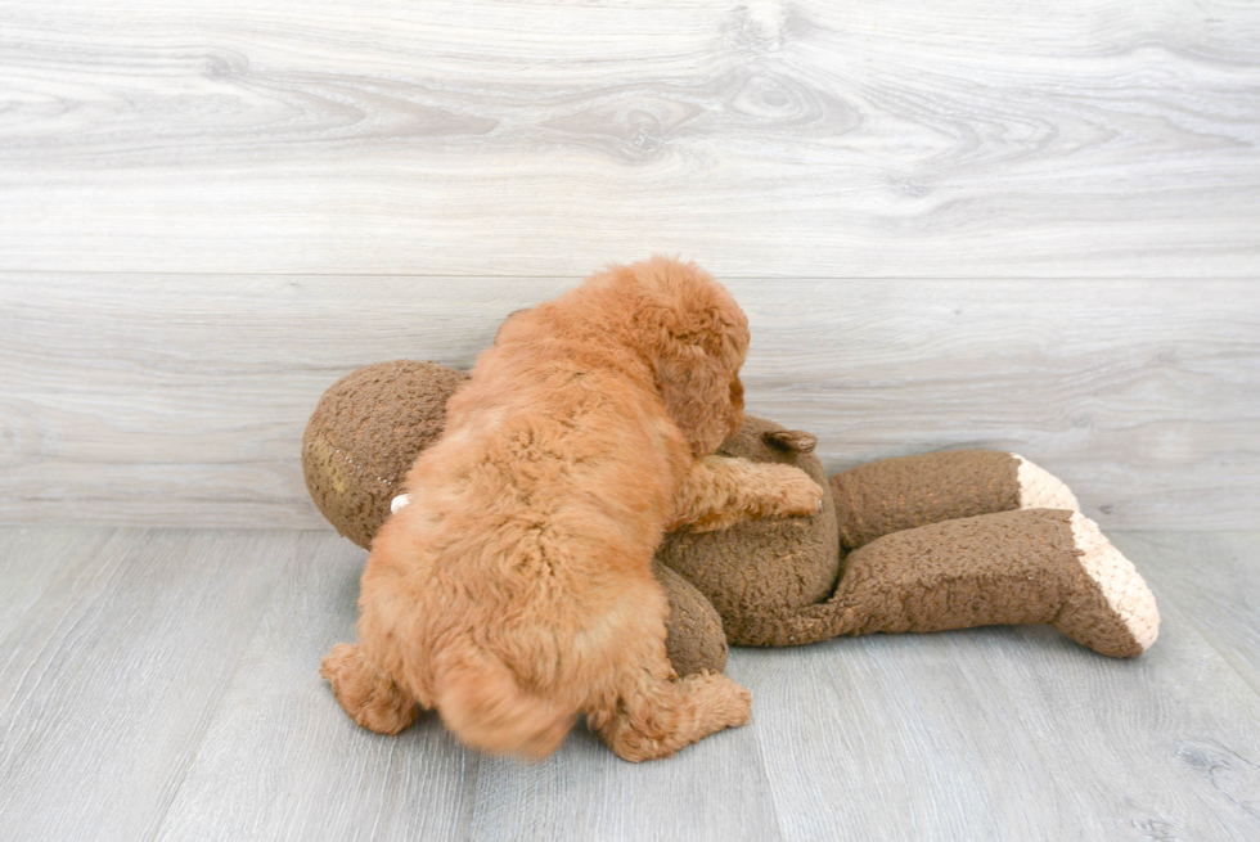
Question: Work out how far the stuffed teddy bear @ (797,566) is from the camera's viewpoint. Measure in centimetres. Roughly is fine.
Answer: 69 centimetres

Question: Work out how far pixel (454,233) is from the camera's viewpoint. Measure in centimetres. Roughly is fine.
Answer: 75 centimetres

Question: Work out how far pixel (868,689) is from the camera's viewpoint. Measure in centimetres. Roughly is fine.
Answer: 68 centimetres

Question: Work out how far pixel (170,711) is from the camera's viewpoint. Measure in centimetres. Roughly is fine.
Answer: 66 centimetres

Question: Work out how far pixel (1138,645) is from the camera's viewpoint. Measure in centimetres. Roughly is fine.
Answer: 69 centimetres

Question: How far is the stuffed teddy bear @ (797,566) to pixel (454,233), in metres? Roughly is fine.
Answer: 0.29 metres

